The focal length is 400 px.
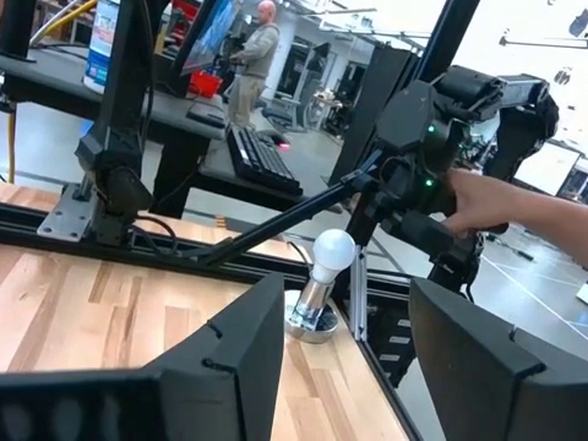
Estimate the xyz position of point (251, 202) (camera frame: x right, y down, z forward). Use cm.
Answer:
(-9.5, -4.0, 91.3)

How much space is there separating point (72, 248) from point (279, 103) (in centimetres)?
442.4

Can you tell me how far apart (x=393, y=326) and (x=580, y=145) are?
4.636 metres

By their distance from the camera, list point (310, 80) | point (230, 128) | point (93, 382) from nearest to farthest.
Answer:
1. point (93, 382)
2. point (230, 128)
3. point (310, 80)

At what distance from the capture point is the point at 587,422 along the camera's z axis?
0.045 m

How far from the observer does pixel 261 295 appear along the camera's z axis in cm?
9.1

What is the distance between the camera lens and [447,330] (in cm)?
8.1

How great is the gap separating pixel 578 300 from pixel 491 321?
479.4 centimetres

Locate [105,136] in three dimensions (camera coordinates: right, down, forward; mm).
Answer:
(-229, -102, 496)

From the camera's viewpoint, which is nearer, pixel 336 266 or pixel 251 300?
pixel 251 300

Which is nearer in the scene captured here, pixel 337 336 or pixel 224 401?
pixel 224 401

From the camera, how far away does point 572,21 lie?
3.994 meters

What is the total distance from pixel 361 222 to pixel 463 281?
0.863 feet

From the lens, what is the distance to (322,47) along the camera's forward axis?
4619 millimetres

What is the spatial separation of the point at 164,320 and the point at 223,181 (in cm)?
44.6

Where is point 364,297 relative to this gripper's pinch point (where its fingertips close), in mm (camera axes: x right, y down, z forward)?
(96, 102, 516)

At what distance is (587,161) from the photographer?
13.559 feet

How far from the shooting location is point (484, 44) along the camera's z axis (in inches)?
176.16

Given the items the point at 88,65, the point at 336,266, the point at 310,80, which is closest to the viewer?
the point at 336,266

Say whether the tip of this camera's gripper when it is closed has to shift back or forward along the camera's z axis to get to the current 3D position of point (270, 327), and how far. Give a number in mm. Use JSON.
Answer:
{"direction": "back", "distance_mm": 27}

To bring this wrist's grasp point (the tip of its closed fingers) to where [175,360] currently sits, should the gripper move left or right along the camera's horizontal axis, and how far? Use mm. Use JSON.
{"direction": "left", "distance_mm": 35}

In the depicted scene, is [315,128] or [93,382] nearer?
[93,382]

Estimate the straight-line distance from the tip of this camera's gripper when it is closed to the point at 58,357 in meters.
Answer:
0.386

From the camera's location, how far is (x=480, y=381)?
6.8 cm

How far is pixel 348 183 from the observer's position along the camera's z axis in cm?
60.0

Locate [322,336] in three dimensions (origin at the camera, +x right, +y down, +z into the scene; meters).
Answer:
(0.040, 0.161, 0.549)

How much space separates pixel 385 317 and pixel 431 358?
65.7 cm
